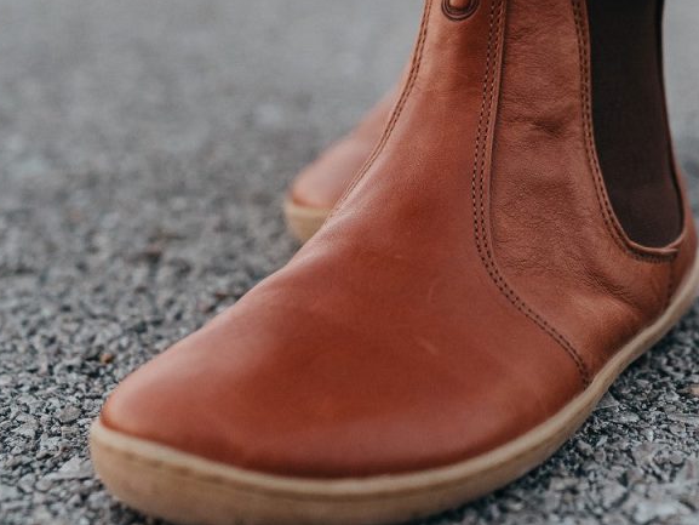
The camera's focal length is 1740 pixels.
the tan rubber sole at (x=342, y=497) to the brown leather chelsea boot at (x=425, y=291) straight line (centimeters): 8
sensor-to-tan rubber sole at (x=342, y=497) distance (centimeters): 55
shallower of the point at (x=251, y=403) and the point at (x=652, y=62): point at (x=251, y=403)
the point at (x=251, y=403) → the point at (x=499, y=456) length (centimeters): 9
the brown leather chelsea boot at (x=425, y=291) depth from viewpoint (centimeters): 60
depth to the point at (x=499, y=456) (centimeters): 58
depth to the point at (x=99, y=504) (centimeters): 59
